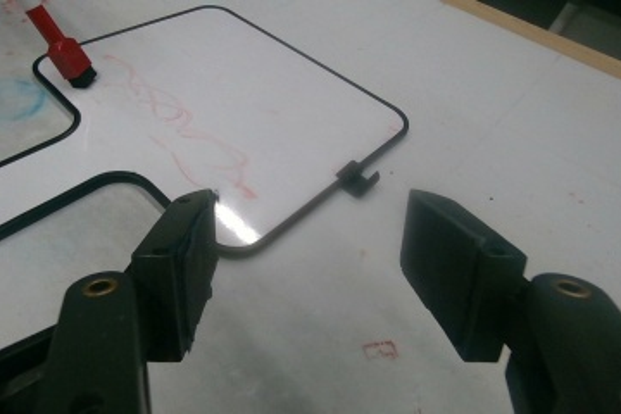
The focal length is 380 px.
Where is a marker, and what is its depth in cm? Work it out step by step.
Pixel: (69, 57)
Opposite edges: (48, 54), (71, 38)
Apparent size = sqrt((71 - 48)**2 + (54 - 38)**2) = 28 px
True size ~ 1.6 cm
Distance = focal length * true size / apparent size = 380 * 1.6 / 28 = 21.7 cm
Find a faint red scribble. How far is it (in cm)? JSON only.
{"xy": [194, 142], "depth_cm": 21.1}
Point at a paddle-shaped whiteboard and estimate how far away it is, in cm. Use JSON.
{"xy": [211, 109], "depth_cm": 23.0}
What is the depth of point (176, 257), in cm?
7.2
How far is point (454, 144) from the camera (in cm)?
24.1
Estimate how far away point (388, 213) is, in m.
0.199
